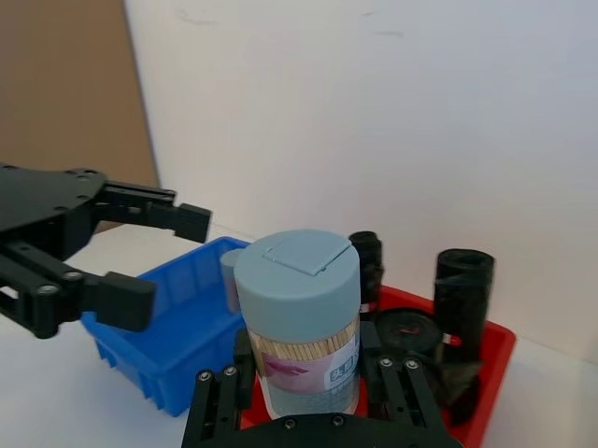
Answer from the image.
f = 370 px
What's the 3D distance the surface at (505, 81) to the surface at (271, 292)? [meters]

About 0.373m.

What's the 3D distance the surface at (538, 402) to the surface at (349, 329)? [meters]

About 0.357m.

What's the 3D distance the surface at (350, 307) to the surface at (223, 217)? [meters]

About 0.668m.

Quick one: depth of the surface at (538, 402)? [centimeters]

It's 36.8cm away.

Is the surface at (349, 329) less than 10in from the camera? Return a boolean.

True

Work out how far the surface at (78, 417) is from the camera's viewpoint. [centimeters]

The surface at (78, 417) sits about 37.3cm away.

